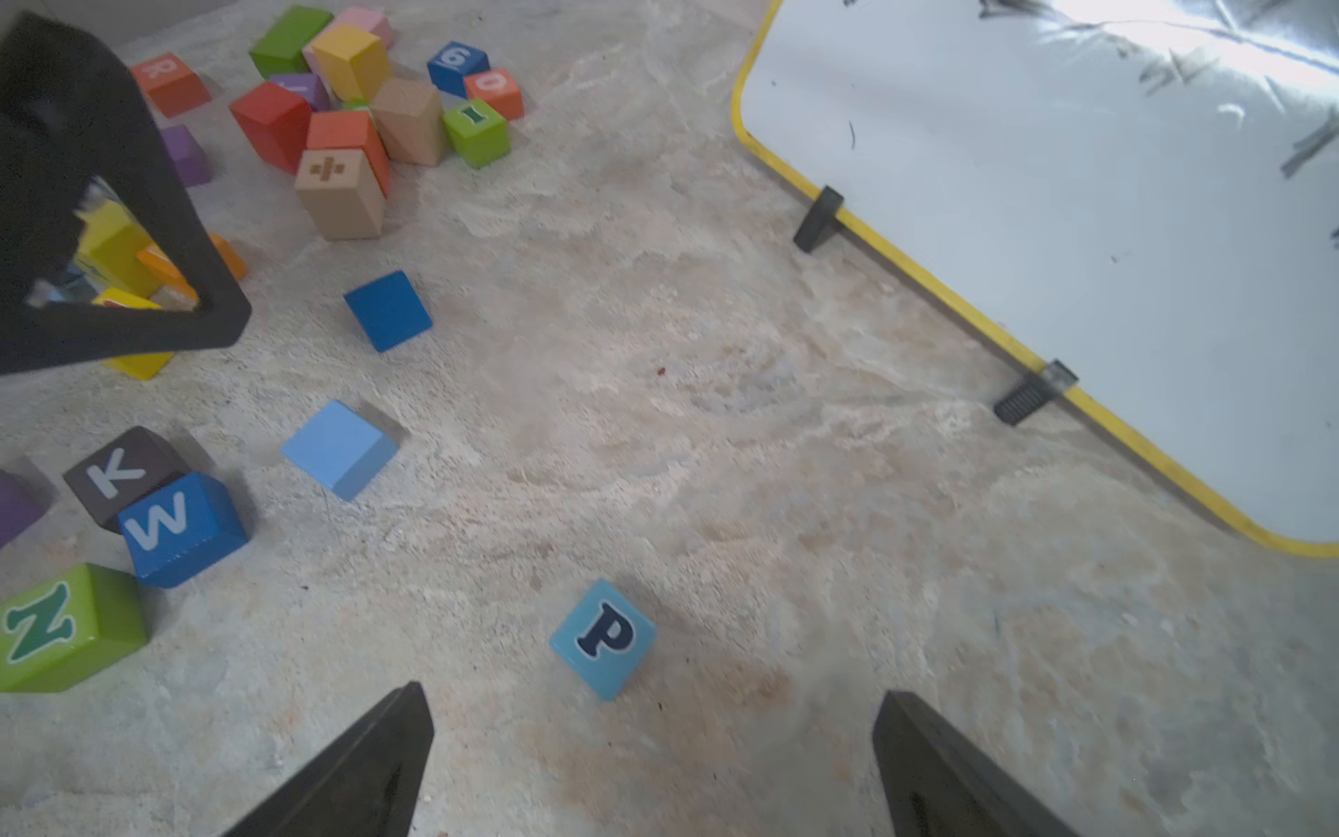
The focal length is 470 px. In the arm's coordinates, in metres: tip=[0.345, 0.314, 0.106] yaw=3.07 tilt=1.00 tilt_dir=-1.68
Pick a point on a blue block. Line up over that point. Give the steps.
Blue block: at (593, 643)
Spot straight below the gripper: (636, 726)
Offset right in the picture ≈ -0.017 m
Offset up in the picture ≈ 0.023 m
Picture right, in the arm's axes = (cos(yaw), sin(yaw)) = (cos(3.07), sin(3.07)) = (-0.997, 0.072)
Picture up, in the arm's axes = (-sin(yaw), cos(yaw)) = (-0.072, -0.997)
Move = offset right * picture right + offset up * picture up = -0.017 * (-0.997, 0.072) + 0.023 * (-0.072, -0.997) = (0.015, -0.024) m
Target = tip + move = (0.345, 0.314) + (0.015, -0.024) = (0.360, 0.290) m
Distance to move = sqrt(0.015^2 + (-0.024)^2) = 0.028 m
Already lined up (within 0.02 m)? 0.028 >= 0.02, so no
